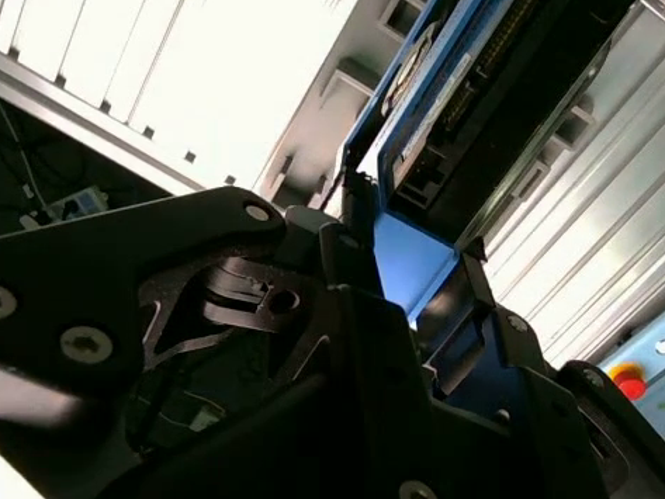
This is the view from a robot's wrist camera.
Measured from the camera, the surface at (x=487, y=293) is thirteen centimetres away.
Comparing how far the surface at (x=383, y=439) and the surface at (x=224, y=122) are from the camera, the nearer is the surface at (x=383, y=439).
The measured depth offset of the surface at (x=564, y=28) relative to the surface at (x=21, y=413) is six centimetres.
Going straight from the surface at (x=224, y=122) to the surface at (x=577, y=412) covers forty-three centimetres.
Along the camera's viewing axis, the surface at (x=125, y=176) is one hundred forty centimetres out.
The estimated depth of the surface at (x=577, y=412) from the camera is nine centimetres.
